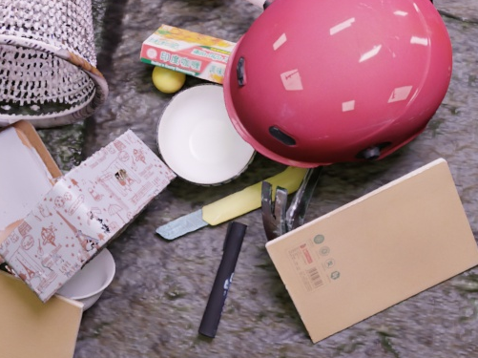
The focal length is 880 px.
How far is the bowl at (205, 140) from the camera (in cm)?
101.2
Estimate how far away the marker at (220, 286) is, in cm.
99.3
